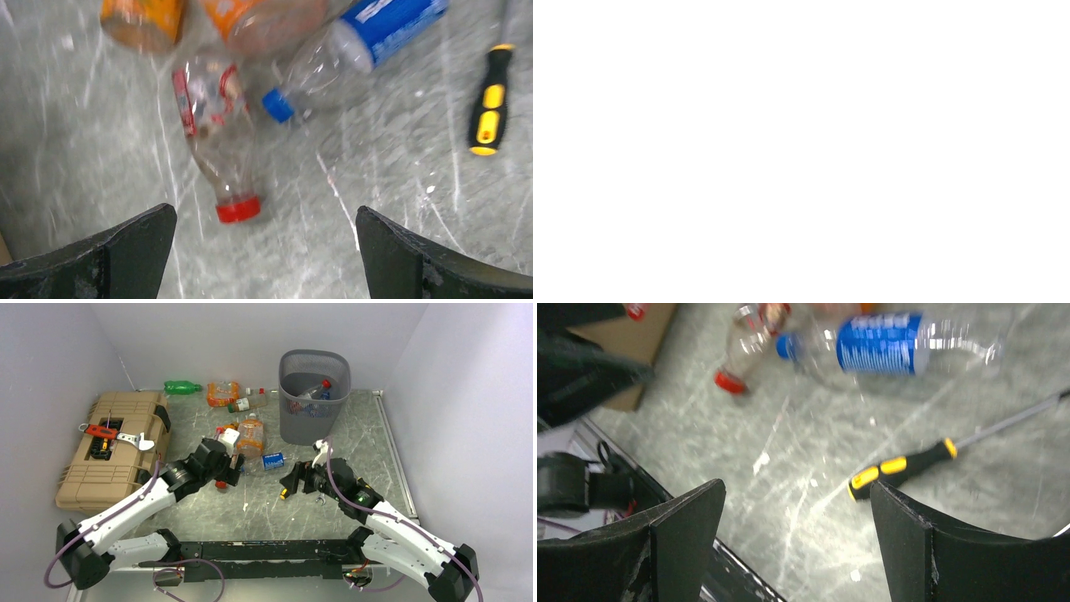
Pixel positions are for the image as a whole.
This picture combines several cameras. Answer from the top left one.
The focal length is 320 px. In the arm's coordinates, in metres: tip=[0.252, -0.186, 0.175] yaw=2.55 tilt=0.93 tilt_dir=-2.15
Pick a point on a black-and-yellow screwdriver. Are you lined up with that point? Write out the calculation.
Black-and-yellow screwdriver: pixel (488, 106)
Spot straight below the gripper: (273, 197)
Offset right in the picture ≈ 0.192 m
Offset up in the picture ≈ 0.085 m
Picture right, in the arm's axes = (cos(yaw), sin(yaw)) = (cos(2.55), sin(2.55)) = (-0.830, 0.558)
Picture up, in the arm's axes = (-sin(yaw), cos(yaw)) = (-0.558, -0.830)
Move = offset right * picture right + offset up * picture up = 0.192 * (-0.830, 0.558) + 0.085 * (-0.558, -0.830) = (-0.207, 0.037) m
New position = tip + move = (0.252, -0.186) + (-0.207, 0.037) = (0.045, -0.149) m
Distance to move = sqrt((-0.207)^2 + 0.037^2) = 0.210 m
Lined up (within 0.02 m)? 0.210 >= 0.02, so no
